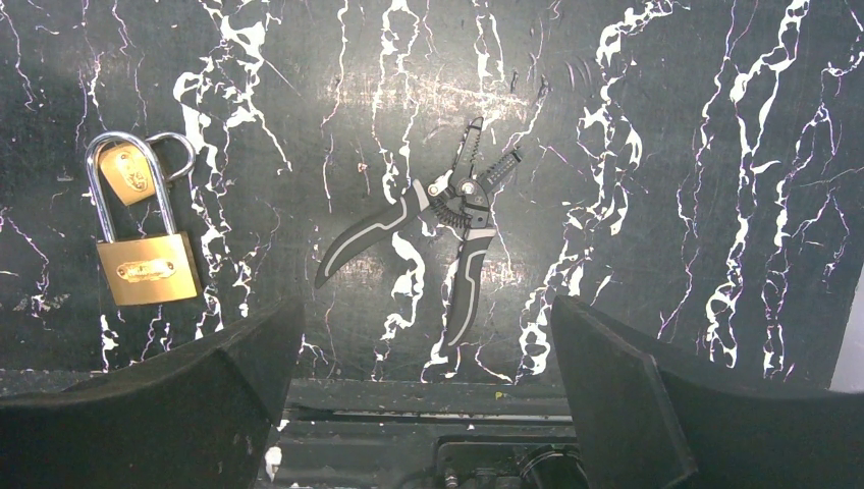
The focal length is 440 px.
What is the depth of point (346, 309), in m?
0.330
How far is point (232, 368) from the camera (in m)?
0.097
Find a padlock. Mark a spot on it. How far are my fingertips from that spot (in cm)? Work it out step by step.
Where the fingertips would meet: pixel (427, 305), depth ≈ 14.9 cm
Padlock: pixel (148, 265), depth ≈ 29.2 cm
Forward = object depth - fingertip depth = 29.2 - 14.9 = 14.3 cm
Right of the fingertips ≈ -18.8 cm
Down from the fingertips ≈ -0.8 cm
Distance = √(forward² + right² + down²) = √(14.3² + (-18.8)² + (-0.8)²) = 23.6 cm
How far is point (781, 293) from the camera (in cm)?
36.3
